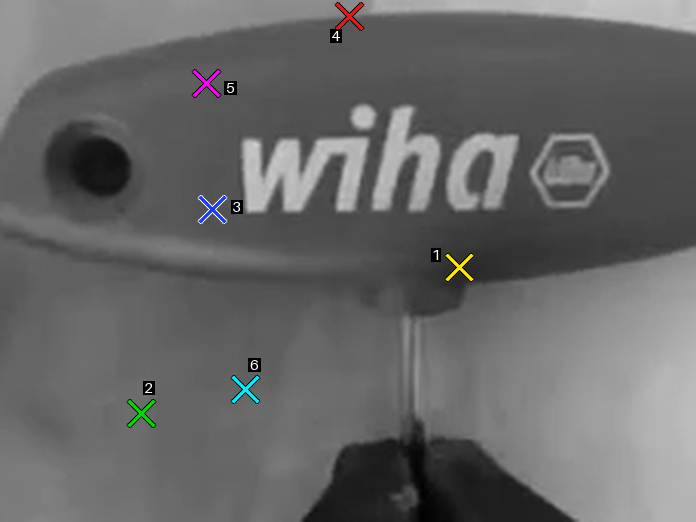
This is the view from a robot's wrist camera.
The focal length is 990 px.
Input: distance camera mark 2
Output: Approximately 8.8 cm.
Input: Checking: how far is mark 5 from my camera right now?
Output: Approximately 7.5 cm.
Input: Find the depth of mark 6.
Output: About 8.9 cm.
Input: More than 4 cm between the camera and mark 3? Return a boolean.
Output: True
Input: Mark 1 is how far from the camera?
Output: Depth: 8.1 cm.
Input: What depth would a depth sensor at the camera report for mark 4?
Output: 8.0 cm or so.
